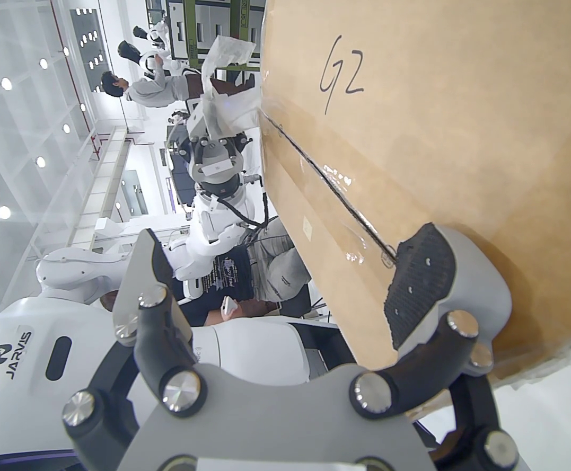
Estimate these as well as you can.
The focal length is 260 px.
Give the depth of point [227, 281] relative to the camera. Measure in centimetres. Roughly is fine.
~117 centimetres
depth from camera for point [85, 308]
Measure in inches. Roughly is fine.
~19 inches
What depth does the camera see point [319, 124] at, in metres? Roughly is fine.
~0.17 metres
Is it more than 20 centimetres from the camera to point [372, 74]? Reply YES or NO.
NO
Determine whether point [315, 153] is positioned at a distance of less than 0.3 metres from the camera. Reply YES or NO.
YES
